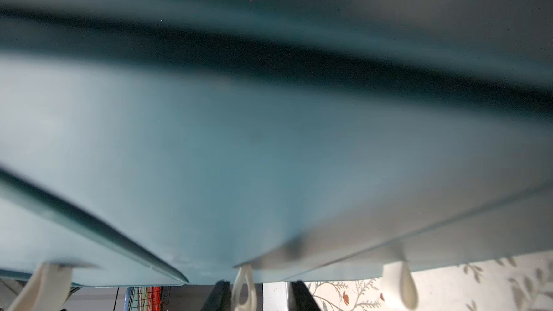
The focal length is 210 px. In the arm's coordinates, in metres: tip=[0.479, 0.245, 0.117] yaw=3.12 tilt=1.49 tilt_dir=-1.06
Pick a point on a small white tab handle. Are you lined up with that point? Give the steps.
Small white tab handle: at (39, 301)
Going straight down, the gripper lands at: (264, 292)
Error right in the picture ≈ 0.003 m
Error up in the picture ≈ -0.005 m
Picture right, in the arm's axes = (cos(yaw), sin(yaw)) = (cos(3.12), sin(3.12)) = (-1.000, 0.022)
Picture up, in the arm's axes = (-sin(yaw), cos(yaw)) = (-0.022, -1.000)
Move = error right × picture right + error up × picture up = 0.003 × (-1.000, 0.022) + (-0.005) × (-0.022, -1.000) = (-0.003, 0.005) m
Target = tip + move = (0.479, 0.245) + (-0.003, 0.005) = (0.476, 0.250) m
Length of the move = √((-0.003)² + 0.005²) = 0.006 m
Lined up (within 0.02 m)? 0.006 < 0.02, so yes
